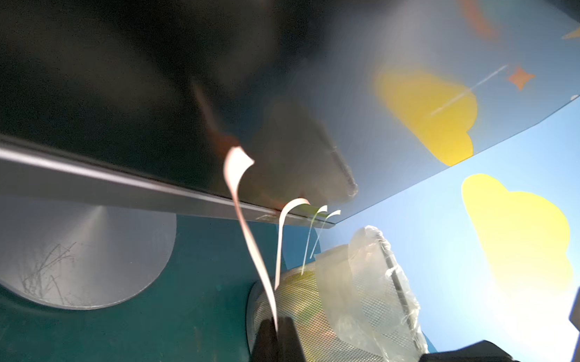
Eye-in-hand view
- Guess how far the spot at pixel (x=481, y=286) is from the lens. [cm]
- 59.6 centimeters
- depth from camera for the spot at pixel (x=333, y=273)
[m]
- 0.372 meters
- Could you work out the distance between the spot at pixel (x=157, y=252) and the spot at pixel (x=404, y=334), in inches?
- 12.9 inches
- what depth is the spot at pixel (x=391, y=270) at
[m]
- 0.338 meters
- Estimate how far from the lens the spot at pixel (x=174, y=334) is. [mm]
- 275 millimeters
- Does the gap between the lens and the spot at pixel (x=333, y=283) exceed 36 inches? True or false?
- false
